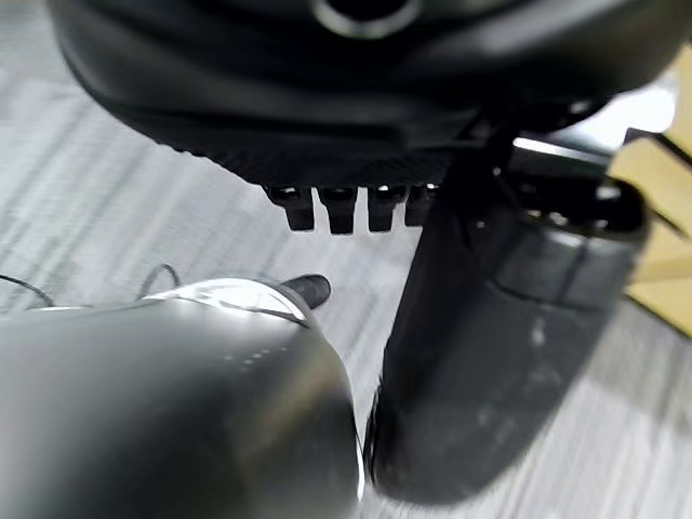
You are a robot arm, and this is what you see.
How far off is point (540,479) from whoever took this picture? Point (540,479) sits about 688 mm away.
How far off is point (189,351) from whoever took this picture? Point (189,351) sits about 92 mm away.
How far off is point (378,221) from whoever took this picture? Point (378,221) sits about 153 mm away.
